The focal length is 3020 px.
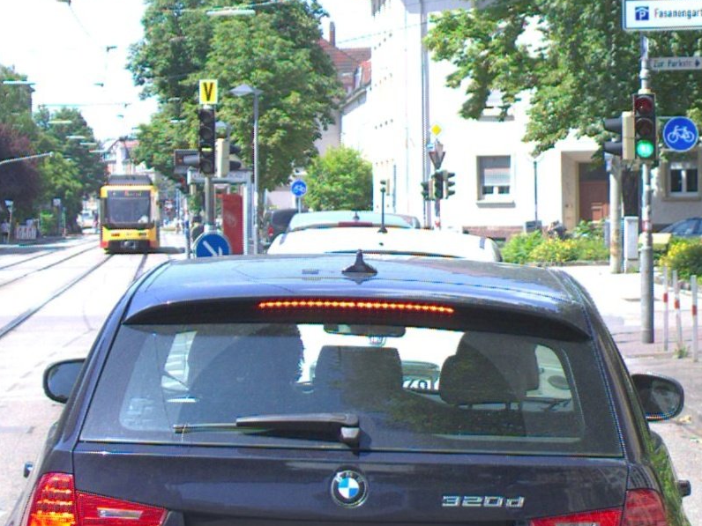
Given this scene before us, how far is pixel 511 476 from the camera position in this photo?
674cm

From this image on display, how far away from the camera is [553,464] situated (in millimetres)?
6789

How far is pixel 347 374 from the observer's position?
7599 mm

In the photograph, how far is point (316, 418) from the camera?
340 inches

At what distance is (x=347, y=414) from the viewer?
759 cm

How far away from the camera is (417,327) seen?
712 cm

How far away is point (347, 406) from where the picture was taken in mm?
7406
